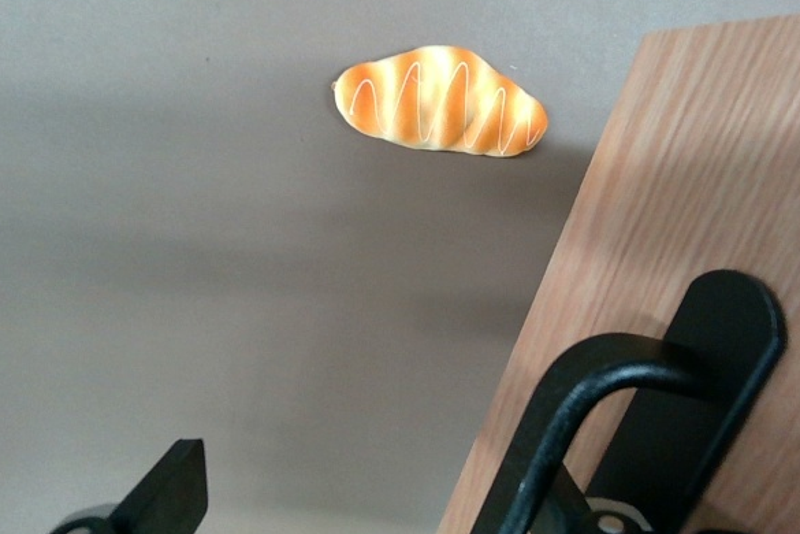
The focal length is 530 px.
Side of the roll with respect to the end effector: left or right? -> right
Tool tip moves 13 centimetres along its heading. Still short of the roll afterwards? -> Yes.
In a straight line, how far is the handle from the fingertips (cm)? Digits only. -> 8.0
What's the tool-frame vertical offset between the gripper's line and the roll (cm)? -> up by 11.4
